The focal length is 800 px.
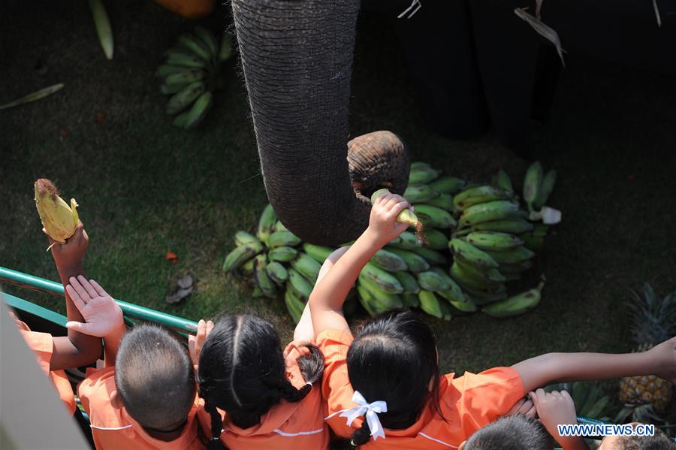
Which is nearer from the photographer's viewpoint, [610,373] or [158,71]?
[610,373]

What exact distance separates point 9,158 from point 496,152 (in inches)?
106

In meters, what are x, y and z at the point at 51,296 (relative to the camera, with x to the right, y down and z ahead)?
(-1.45, 0.36, 4.04)

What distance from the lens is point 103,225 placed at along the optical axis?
4.23 meters

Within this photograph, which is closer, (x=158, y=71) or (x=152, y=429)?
(x=152, y=429)

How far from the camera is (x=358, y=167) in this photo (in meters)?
2.77

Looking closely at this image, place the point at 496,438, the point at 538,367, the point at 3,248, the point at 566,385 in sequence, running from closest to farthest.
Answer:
the point at 496,438
the point at 538,367
the point at 566,385
the point at 3,248

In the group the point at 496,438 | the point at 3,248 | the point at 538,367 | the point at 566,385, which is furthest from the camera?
the point at 3,248

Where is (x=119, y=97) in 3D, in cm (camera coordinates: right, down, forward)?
(-125, -73, 456)

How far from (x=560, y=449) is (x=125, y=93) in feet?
10.6

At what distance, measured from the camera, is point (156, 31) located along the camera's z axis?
184 inches

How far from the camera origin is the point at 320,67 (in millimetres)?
2145

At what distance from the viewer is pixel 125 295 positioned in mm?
4016

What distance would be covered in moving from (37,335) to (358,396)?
1.07 meters

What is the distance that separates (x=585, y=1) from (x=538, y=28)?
18 centimetres

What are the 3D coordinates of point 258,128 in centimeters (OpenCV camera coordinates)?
(-23, -27, 227)

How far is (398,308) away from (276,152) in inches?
62.2

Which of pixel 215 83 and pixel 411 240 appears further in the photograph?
pixel 215 83

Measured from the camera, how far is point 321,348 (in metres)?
2.43

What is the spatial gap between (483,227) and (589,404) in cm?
91

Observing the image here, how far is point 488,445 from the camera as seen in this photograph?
1.93 m

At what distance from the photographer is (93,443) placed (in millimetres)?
2713

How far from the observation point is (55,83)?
4.61m
